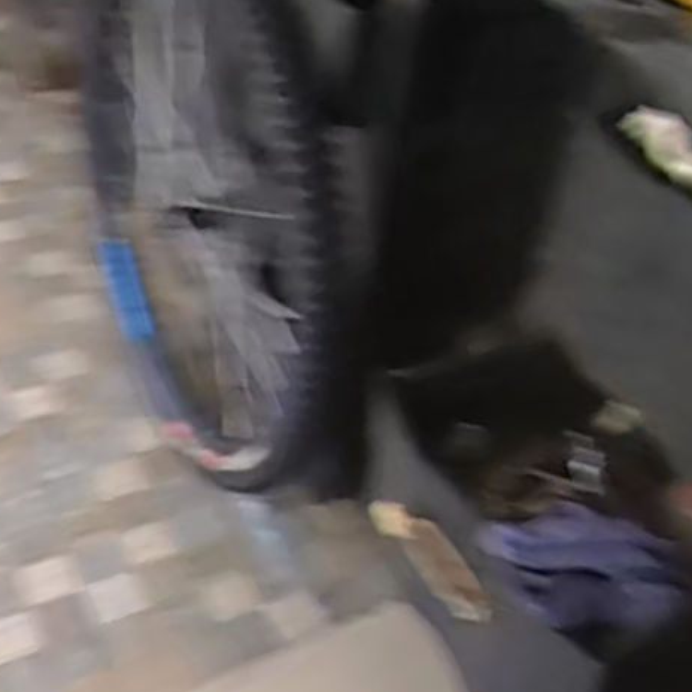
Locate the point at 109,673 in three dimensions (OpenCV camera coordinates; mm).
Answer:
(-281, 390, 1207)

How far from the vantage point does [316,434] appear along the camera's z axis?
142.3 centimetres

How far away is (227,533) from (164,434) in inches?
7.52

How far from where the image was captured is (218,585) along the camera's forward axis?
135.4 cm

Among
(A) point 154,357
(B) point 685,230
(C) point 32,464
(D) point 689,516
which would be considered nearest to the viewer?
(B) point 685,230

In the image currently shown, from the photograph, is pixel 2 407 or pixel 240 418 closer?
pixel 240 418

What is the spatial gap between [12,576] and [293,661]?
1.321ft

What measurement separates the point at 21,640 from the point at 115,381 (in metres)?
0.493

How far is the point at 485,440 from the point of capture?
2.550ft

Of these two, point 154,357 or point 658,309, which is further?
point 154,357

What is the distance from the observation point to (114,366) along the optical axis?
5.382ft

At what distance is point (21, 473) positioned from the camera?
145.4 cm

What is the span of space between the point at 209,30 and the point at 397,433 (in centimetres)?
64.0

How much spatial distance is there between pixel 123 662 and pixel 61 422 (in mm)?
420

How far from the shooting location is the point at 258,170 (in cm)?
128.1

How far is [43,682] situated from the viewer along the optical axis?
120.6cm

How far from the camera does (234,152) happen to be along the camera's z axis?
51.21 inches

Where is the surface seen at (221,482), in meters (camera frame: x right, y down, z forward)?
(-0.164, 0.180, 1.337)

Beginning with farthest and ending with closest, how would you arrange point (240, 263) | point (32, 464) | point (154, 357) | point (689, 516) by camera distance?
1. point (154, 357)
2. point (32, 464)
3. point (240, 263)
4. point (689, 516)

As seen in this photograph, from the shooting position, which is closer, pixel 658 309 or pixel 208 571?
pixel 658 309

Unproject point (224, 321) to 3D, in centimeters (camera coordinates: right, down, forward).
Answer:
(-15.7, -3.1, 132.2)

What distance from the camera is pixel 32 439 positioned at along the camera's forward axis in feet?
4.890

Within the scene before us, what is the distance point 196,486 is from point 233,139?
17.89 inches
